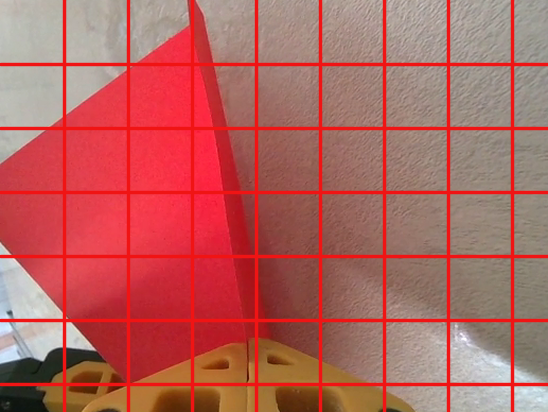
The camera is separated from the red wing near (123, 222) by 119 millimetres.
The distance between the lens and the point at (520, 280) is 83 millimetres.
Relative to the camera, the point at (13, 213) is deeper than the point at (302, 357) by 41 millimetres.
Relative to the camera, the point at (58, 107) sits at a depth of 242 millimetres.
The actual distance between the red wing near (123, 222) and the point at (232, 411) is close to 73 millimetres.
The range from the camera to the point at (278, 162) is 122 millimetres.
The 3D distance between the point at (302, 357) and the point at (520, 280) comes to 45 millimetres.
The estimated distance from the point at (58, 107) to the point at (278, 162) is 183 millimetres.
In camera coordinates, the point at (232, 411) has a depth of 63 millimetres.
